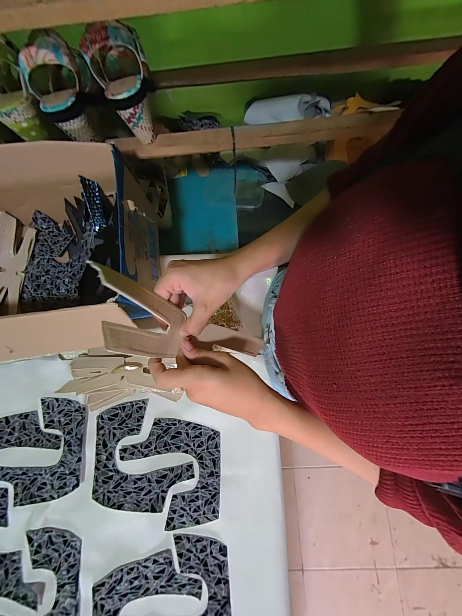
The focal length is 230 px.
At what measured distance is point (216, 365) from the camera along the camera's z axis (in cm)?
25.6

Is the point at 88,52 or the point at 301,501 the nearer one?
the point at 88,52

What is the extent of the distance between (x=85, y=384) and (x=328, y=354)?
1.470 feet

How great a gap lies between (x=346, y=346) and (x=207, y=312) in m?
0.142

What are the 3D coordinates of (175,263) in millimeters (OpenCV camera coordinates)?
(-61, -48, 254)

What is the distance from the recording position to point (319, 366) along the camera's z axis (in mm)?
190

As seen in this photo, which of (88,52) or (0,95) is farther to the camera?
(0,95)

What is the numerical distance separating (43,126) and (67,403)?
0.508 m

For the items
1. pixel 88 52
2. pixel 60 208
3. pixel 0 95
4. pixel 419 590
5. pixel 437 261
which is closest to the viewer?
pixel 437 261

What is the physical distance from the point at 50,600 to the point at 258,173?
3.292 ft

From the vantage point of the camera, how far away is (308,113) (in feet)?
2.043

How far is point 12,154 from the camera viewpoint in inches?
14.85

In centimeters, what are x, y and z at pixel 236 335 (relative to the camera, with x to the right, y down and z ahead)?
(0.7, 3.7, 32.0)

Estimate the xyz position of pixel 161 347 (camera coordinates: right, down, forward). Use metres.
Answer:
(-0.073, 0.042, 0.245)

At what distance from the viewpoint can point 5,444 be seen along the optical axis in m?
0.451

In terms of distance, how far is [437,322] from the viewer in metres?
0.138

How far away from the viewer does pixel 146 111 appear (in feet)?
1.271

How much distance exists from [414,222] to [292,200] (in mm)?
582

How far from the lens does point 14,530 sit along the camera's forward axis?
1.364ft

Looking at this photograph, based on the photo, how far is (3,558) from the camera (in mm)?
414

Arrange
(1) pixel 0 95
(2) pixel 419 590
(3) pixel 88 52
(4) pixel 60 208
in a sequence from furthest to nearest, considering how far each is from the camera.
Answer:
(2) pixel 419 590
(4) pixel 60 208
(1) pixel 0 95
(3) pixel 88 52

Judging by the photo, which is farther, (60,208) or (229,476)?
(60,208)

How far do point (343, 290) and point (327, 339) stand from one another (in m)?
0.040
